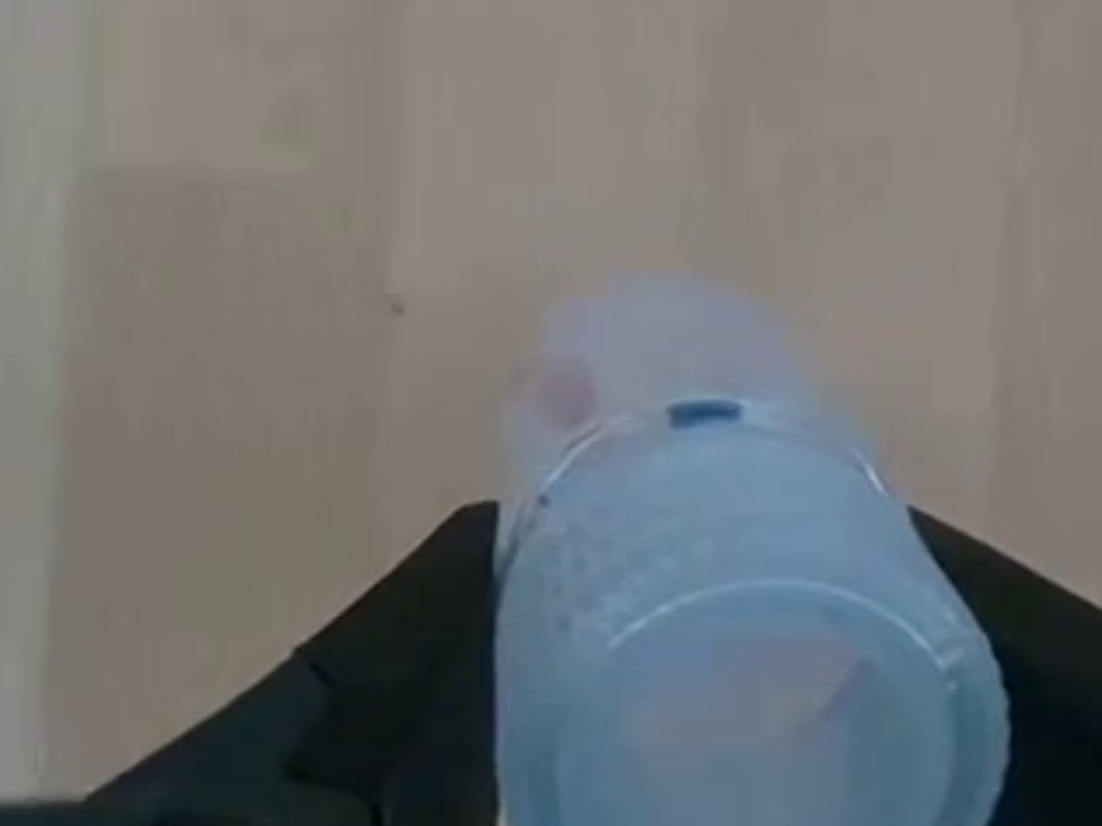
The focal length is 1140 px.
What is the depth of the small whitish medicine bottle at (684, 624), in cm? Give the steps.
Actual span: about 3.3 cm
Opposite edges: (495, 624), (977, 624)
Span in pixels = 977 - 495 = 482 px
Distance = focal length * actual span / span in pixels = 1140 * 3.3 / 482 = 7.8 cm
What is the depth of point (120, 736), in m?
0.173
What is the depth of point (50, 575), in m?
0.174
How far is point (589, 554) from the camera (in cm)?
7.7
